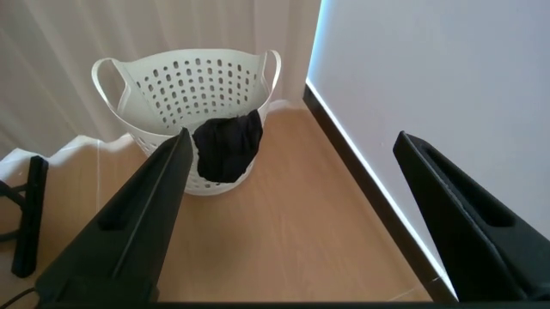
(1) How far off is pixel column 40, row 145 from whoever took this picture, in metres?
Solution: approx. 0.911 metres
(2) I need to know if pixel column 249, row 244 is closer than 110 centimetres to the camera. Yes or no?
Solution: yes
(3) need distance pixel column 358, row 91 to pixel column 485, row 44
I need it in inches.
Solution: approx. 15.2 inches
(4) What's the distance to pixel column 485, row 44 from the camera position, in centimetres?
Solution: approx. 48.7 centimetres
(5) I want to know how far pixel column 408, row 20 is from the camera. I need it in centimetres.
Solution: approx. 62.6 centimetres
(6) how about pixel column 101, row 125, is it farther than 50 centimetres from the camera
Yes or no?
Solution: yes
